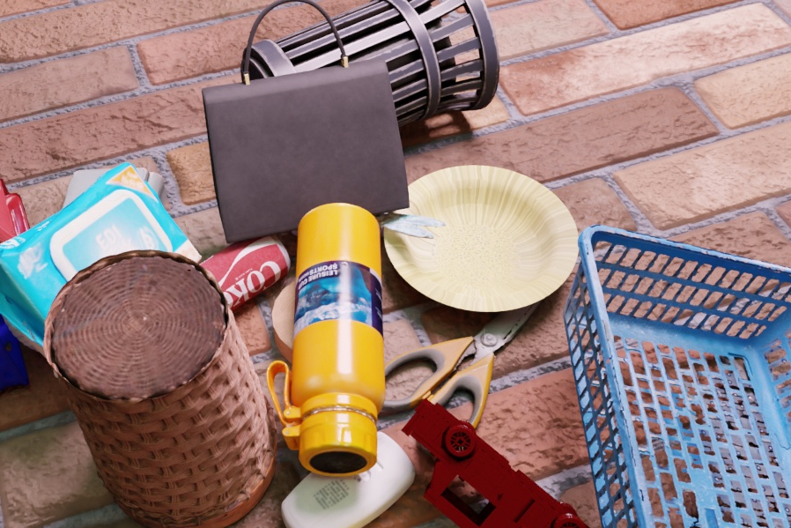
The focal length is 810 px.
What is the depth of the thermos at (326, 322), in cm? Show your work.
Edges: (326, 204), (326, 475)
True size across the line of sight ≈ 22.9 cm
Size in pixels = 475 − 204 = 271 px
Depth = focal length × true size / size in pixels = 810 × 22.9 / 271 = 68.4 cm
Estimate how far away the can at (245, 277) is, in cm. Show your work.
Edges: (218, 285), (282, 244)
True size across the line of sight ≈ 7.2 cm
Size in pixels = √((282 − 218)² + (285 − 244)²) = 76 px
Depth = focal length × true size / size in pixels = 810 × 7.2 / 76 = 76.7 cm
